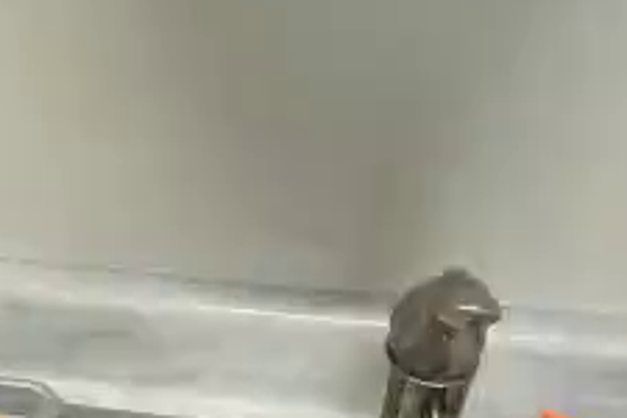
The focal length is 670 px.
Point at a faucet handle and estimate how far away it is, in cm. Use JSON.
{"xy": [444, 316], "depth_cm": 31.2}
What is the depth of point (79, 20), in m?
0.360
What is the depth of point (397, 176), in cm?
39.8
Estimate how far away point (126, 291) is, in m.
0.477
